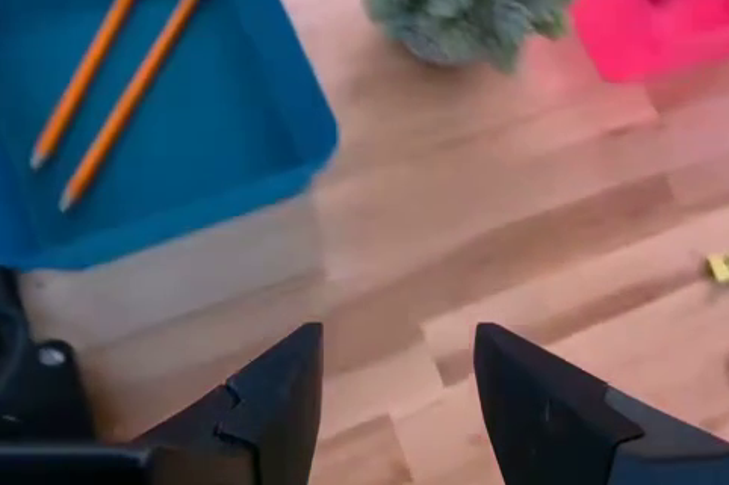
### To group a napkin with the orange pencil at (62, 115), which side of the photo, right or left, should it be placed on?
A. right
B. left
B

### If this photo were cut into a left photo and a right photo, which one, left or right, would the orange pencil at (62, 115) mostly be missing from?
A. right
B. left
A

